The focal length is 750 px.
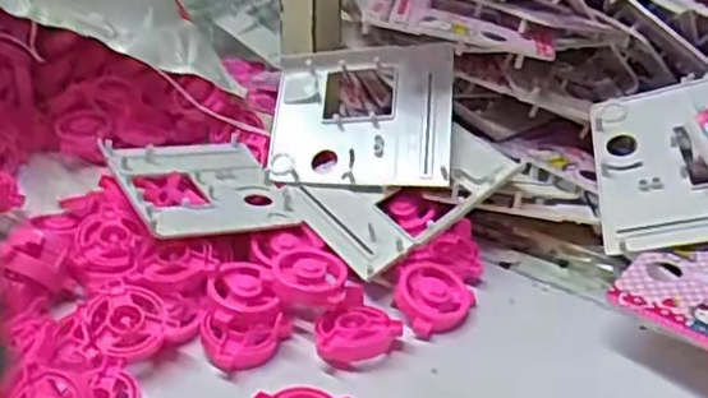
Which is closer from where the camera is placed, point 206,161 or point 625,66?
point 206,161

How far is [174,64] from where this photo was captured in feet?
2.057

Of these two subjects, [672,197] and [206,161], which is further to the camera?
[206,161]

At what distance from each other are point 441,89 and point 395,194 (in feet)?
0.312

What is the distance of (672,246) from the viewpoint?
0.481 m

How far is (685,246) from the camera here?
0.479 m

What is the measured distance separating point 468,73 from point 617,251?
0.183 meters

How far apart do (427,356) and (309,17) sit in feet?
0.961

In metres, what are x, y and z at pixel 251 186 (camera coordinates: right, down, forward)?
(-0.078, -0.009, 0.568)

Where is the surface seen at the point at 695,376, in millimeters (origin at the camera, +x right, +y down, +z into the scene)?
(208, 108, 459)

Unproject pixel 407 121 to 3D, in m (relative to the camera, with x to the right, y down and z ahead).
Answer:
(0.040, -0.058, 0.570)

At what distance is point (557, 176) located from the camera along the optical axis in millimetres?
555

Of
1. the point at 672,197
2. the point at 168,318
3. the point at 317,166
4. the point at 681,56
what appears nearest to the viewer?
the point at 168,318

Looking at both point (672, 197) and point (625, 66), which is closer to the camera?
point (672, 197)

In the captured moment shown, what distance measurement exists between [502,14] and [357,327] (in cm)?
27.1

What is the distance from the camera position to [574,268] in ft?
1.773

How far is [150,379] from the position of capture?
446 millimetres

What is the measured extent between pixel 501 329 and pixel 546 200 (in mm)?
112

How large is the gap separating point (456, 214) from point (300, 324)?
0.131 meters

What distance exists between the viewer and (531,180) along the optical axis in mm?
563

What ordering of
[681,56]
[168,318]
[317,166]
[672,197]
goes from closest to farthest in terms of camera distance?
[168,318]
[672,197]
[317,166]
[681,56]

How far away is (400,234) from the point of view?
0.518 meters

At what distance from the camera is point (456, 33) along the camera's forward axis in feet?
1.793
